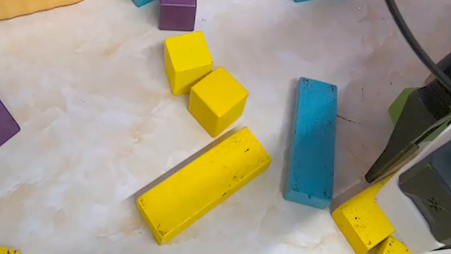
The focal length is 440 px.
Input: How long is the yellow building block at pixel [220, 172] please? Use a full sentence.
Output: Taking its longest dimension, the yellow building block at pixel [220, 172] measures about 91mm.
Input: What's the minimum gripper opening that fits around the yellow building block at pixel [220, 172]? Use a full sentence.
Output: The real width of the yellow building block at pixel [220, 172] is roughly 32mm.
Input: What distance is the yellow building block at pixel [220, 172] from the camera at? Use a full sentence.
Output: The yellow building block at pixel [220, 172] sits 294mm from the camera.
